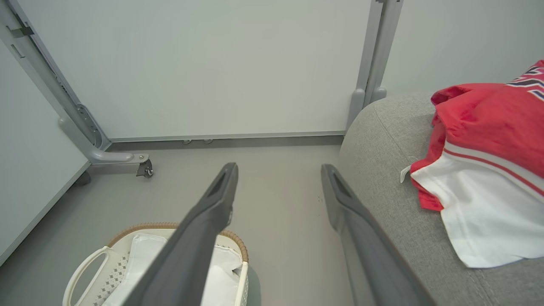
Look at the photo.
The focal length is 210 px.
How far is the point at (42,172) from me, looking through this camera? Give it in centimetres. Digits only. 56.3
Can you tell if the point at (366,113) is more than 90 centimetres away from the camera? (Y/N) N
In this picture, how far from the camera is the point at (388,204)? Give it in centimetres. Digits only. 27.5
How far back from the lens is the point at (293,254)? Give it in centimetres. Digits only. 50.8
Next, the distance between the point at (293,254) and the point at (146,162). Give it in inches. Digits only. 22.6
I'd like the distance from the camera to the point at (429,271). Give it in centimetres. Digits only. 20.2
